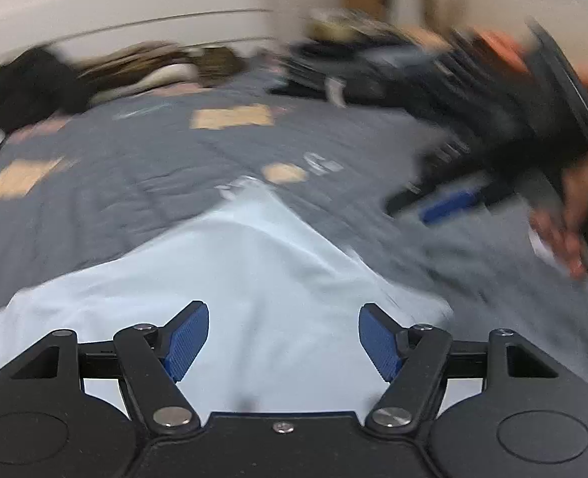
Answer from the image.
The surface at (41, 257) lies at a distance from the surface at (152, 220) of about 6 in.
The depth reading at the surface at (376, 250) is 15 in.
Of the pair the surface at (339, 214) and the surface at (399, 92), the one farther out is the surface at (399, 92).
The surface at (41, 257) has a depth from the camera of 15 in.
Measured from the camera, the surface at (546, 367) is 3 in away.
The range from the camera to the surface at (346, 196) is 20 in.
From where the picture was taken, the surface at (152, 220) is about 18 in away.
